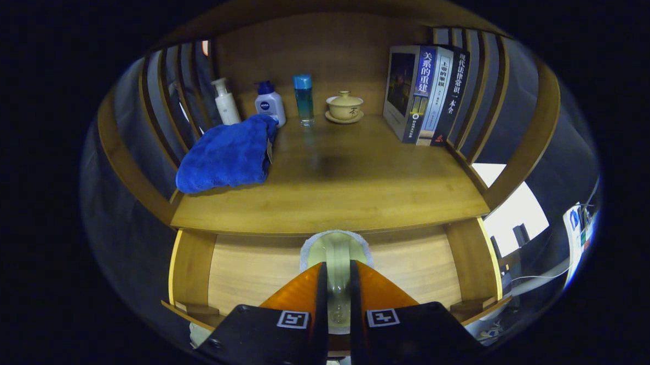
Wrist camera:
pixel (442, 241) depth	29.3 cm
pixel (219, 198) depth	25.8 cm
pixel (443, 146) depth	32.9 cm
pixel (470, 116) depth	22.3 cm
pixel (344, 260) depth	12.6 cm
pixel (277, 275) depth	27.9 cm
